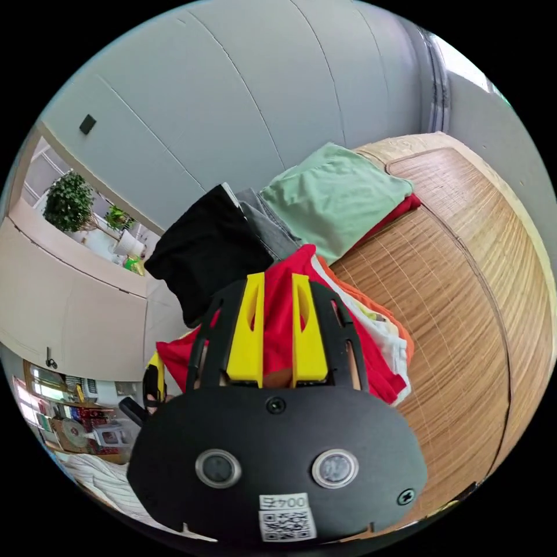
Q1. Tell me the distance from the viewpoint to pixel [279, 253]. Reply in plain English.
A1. From the look of it, pixel [279, 253] is 0.315m from the camera.

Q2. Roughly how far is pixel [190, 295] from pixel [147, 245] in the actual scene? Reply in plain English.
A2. Pixel [147, 245] lies at a distance from pixel [190, 295] of about 2.652m.

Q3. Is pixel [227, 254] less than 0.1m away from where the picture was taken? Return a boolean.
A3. False

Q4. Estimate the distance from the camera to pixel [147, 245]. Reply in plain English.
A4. Along the camera's viewing axis, pixel [147, 245] is 2.029m out.

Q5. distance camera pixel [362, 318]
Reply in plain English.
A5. Pixel [362, 318] has a depth from the camera of 0.215m.

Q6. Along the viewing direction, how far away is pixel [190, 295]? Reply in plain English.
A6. In camera coordinates, pixel [190, 295] has a depth of 0.305m.

